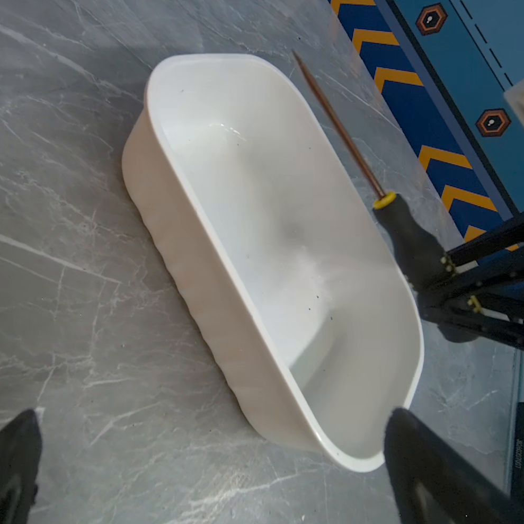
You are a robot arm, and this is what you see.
- What about the screwdriver seen at column 424, row 263, within 40 cm of the jaw tips?
- yep
